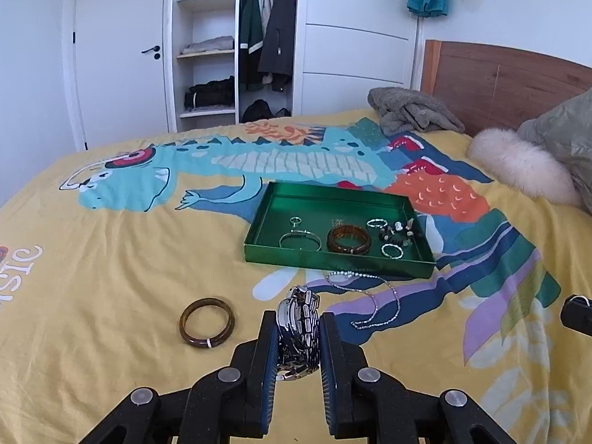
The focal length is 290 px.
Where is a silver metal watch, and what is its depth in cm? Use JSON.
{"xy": [299, 329], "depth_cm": 11.2}
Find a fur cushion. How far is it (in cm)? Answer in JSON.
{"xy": [520, 165], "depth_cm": 48.5}
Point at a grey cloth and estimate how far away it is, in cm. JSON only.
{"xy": [413, 112], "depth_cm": 84.6}
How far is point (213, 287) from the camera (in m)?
0.40
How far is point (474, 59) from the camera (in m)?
0.87
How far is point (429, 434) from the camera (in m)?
0.06
